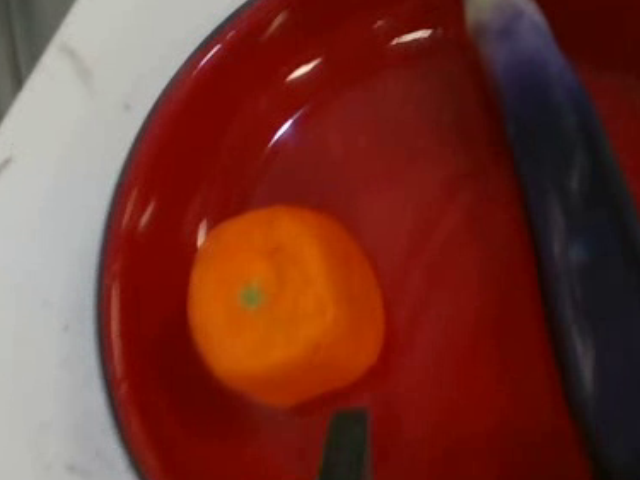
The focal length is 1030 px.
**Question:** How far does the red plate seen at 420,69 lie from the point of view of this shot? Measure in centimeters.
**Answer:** About 38.7 cm

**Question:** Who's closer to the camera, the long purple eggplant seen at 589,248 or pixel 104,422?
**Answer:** The long purple eggplant seen at 589,248

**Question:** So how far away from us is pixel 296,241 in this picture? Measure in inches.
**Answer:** About 12.9 in

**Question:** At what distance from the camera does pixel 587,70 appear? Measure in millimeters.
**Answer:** About 368 mm

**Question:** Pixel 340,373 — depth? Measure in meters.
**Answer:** About 0.340 m

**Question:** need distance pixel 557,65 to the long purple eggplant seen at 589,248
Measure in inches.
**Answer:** About 2.5 in

